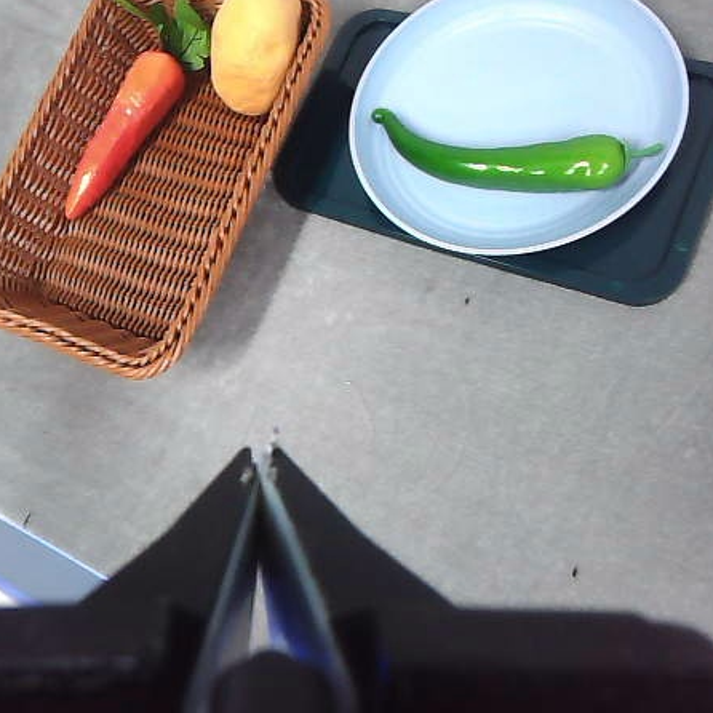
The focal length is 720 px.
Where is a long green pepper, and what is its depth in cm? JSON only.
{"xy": [505, 160], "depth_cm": 43.4}
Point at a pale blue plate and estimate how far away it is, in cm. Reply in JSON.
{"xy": [472, 66], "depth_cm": 48.6}
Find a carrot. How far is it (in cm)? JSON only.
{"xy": [127, 131], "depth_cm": 51.5}
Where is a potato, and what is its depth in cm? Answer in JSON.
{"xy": [259, 18], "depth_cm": 45.3}
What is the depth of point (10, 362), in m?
0.543
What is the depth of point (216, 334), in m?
0.496
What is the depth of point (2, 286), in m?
0.503
